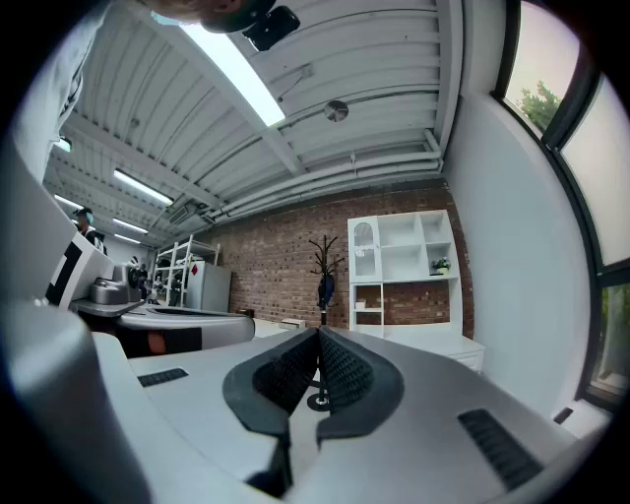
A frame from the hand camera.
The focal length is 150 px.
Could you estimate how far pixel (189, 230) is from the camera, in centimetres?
342.9 centimetres.

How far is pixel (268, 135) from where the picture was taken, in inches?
54.3 inches.

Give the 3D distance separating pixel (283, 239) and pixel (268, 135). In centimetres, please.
140.7 centimetres.

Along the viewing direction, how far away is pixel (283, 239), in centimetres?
223.0 centimetres.

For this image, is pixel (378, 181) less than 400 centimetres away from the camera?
Yes.

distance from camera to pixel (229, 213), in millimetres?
2563 millimetres.

